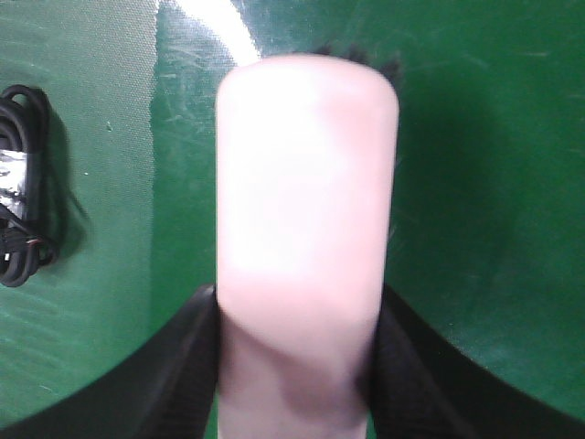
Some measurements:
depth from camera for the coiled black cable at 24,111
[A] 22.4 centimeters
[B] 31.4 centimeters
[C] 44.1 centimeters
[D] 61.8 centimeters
[A]
